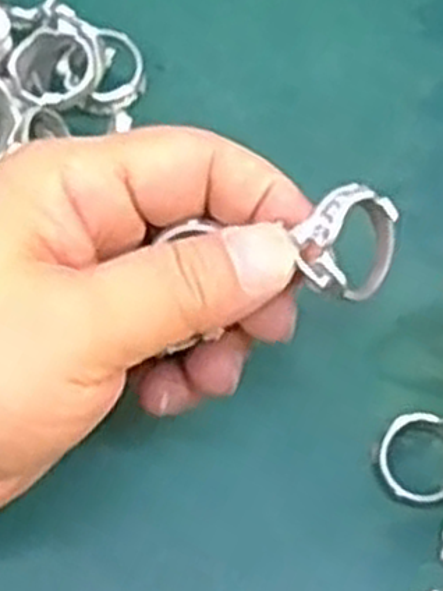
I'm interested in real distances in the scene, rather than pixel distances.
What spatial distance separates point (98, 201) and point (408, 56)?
156mm

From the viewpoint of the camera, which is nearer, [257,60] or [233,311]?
[233,311]

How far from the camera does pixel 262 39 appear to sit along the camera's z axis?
353mm

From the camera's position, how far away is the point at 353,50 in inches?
13.90

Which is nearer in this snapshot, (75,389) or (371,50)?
(75,389)

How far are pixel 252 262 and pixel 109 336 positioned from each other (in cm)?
3.7

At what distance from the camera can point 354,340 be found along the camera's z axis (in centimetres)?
31.8

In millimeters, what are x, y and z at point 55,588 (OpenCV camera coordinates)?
(-45, 79, 280)

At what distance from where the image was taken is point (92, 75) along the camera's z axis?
0.319m

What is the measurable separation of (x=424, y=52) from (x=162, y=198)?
0.148m

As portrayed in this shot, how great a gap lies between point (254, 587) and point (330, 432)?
1.98 inches

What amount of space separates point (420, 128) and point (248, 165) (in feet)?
0.385

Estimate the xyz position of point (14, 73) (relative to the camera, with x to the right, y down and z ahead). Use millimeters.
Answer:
(-62, -66, 322)

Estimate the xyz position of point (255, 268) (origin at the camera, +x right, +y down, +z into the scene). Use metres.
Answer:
(0.007, -0.006, 0.232)

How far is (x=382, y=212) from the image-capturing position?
24.4cm

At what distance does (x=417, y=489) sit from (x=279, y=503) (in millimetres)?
38

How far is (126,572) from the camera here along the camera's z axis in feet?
0.931

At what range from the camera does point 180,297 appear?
0.224 m

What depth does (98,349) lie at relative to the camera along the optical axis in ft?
0.709

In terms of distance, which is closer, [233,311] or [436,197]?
[233,311]

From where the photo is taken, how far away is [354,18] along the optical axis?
1.173ft
